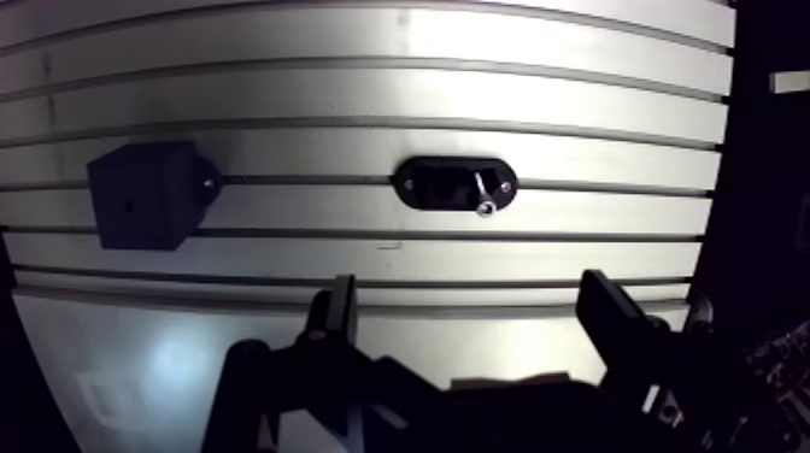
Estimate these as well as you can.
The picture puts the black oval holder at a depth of 37.6 cm.
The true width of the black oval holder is 4.4 cm.
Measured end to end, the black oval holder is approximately 10.8 cm.
